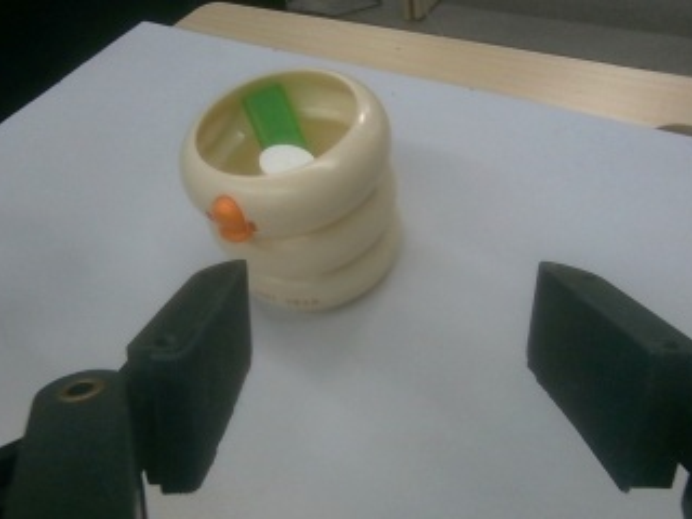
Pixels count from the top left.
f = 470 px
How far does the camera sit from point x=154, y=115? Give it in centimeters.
I'd say 41.9 cm.

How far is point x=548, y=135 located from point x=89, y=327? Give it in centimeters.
32.8 cm

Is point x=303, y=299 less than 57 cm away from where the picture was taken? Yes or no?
Yes

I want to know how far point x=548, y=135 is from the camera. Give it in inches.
12.8 in.

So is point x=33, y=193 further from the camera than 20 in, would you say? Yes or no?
No

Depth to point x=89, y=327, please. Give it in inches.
I'd say 11.4 in.

